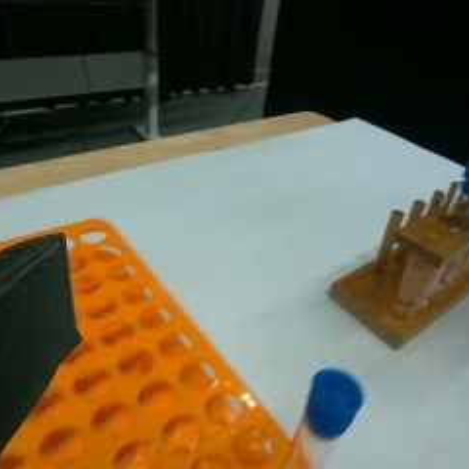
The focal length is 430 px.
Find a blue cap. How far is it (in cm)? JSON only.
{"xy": [337, 397], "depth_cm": 12.9}
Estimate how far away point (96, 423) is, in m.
0.190
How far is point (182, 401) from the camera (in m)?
0.200
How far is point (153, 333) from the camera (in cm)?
23.1
